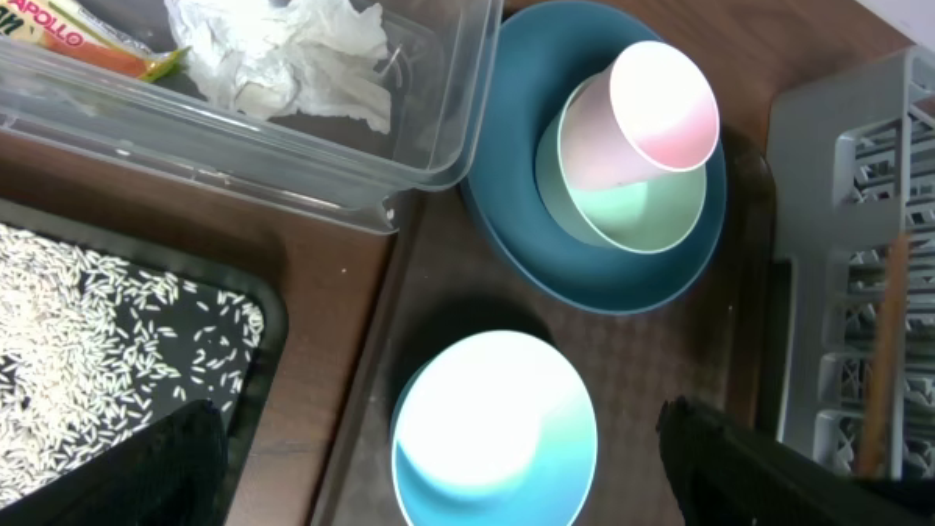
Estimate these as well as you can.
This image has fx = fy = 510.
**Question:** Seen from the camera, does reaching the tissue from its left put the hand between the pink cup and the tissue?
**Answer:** no

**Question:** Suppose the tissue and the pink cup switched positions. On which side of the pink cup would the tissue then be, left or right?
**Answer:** right

